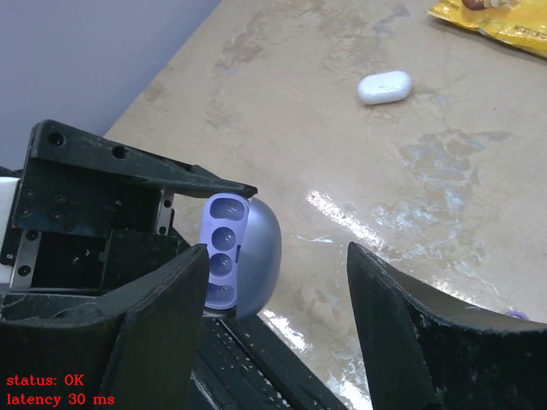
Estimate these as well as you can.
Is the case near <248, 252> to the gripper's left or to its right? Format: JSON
{"result": "left"}
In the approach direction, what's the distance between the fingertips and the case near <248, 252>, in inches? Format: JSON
{"result_in": 0.4}
